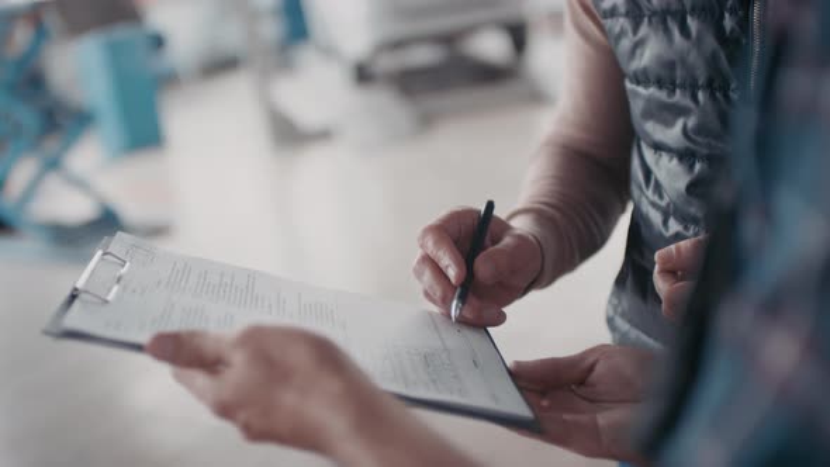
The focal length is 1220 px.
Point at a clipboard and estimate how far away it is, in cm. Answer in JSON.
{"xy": [114, 343], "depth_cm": 72.5}
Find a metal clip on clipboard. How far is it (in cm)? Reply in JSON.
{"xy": [92, 267], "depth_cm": 78.5}
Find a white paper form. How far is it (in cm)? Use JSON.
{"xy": [317, 310], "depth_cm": 85.5}
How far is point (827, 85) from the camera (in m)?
0.551
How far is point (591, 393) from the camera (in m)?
0.858
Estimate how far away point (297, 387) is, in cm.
67.8
